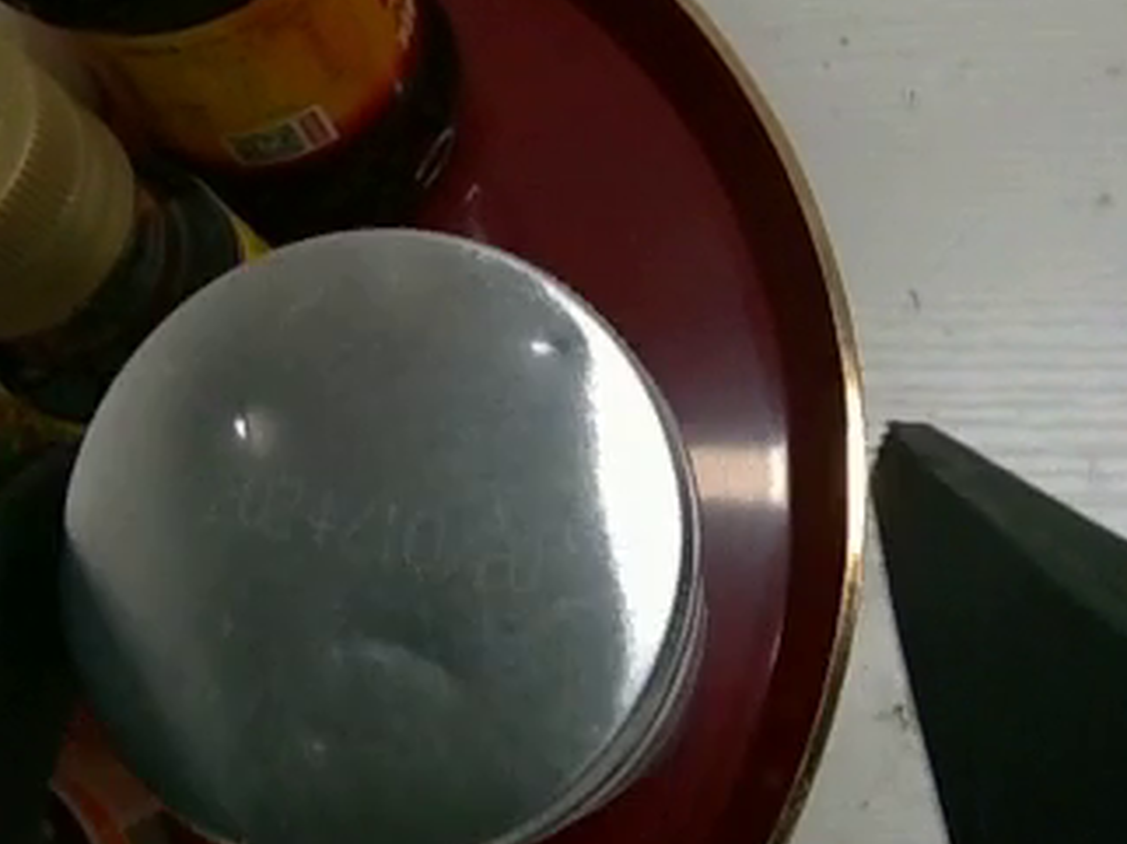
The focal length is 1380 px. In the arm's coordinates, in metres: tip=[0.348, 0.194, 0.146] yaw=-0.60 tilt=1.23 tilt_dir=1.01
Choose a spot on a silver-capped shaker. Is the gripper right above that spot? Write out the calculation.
Silver-capped shaker: pixel (379, 544)
Spot straight below the gripper: (488, 463)
Error right in the image: about -0.003 m
Error up in the image: about -0.014 m
Image right, in the arm's axes = (cos(yaw), sin(yaw)) = (cos(-0.60), sin(-0.60)) = (0.825, -0.565)
Image up, in the arm's axes = (-sin(yaw), cos(yaw)) = (0.565, 0.825)
Move = error right * image right + error up * image up = -0.003 * (0.825, -0.565) + (-0.014) * (0.565, 0.825) = (-0.010, -0.010) m
Goal = tip + move = (0.348, 0.194) + (-0.010, -0.010) = (0.338, 0.184) m
Distance to move = sqrt((-0.010)^2 + (-0.010)^2) = 0.014 m
Lined up (within 0.02 m)? 0.014 < 0.02, so yes
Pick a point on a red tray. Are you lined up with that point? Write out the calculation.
Red tray: pixel (771, 309)
Spot straight below the gripper: (488, 463)
Error right in the image: about 0.037 m
Error up in the image: about 0.056 m
Image right, in the arm's axes = (cos(yaw), sin(yaw)) = (cos(-0.60), sin(-0.60)) = (0.825, -0.565)
Image up, in the arm's axes = (-sin(yaw), cos(yaw)) = (0.565, 0.825)
Move = error right * image right + error up * image up = 0.037 * (0.825, -0.565) + 0.056 * (0.565, 0.825) = (0.062, 0.025) m
Goal = tip + move = (0.348, 0.194) + (0.062, 0.025) = (0.410, 0.219) m
Distance to move = sqrt(0.062^2 + 0.025^2) = 0.067 m
Lined up (within 0.02 m)? 0.067 >= 0.02, so no
